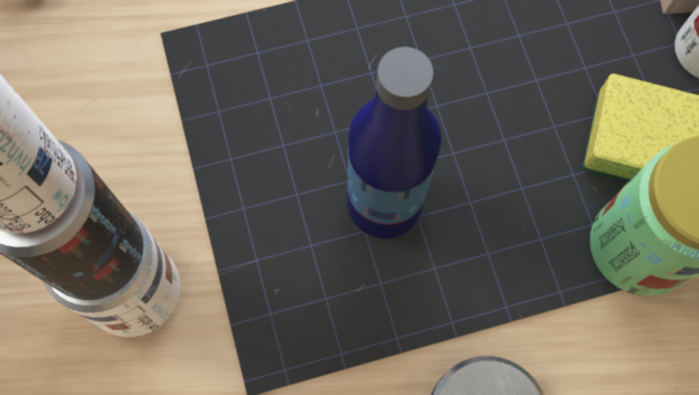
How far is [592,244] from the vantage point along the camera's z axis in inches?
25.61

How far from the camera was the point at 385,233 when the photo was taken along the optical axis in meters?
0.647

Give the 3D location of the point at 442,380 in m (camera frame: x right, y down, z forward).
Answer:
(0.066, 0.131, 0.598)

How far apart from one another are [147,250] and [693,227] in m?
0.348

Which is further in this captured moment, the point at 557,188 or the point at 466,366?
the point at 557,188

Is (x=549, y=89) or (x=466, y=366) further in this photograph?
(x=549, y=89)

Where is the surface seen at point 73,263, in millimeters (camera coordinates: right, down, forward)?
(-150, 36, 454)

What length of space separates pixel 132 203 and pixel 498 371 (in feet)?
1.032

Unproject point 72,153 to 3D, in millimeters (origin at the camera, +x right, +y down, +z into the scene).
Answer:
(-145, -23, 437)

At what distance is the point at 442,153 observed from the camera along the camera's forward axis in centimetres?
68.5

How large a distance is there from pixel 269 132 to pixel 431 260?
6.66 inches

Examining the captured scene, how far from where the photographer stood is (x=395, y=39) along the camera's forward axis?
71.8 centimetres

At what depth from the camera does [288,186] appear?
675 millimetres

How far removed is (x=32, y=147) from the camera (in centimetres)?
36.7

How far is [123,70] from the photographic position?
709 millimetres

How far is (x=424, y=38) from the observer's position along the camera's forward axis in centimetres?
71.8

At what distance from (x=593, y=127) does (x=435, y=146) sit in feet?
0.684

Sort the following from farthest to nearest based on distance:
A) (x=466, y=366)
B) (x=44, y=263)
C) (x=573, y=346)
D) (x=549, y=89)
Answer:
(x=549, y=89)
(x=573, y=346)
(x=466, y=366)
(x=44, y=263)

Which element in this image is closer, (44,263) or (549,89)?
(44,263)

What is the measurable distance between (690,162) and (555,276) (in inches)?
6.18

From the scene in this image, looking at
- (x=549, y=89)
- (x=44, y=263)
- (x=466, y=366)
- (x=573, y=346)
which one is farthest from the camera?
(x=549, y=89)

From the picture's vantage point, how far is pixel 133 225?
52.1cm

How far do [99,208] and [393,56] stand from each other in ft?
0.583
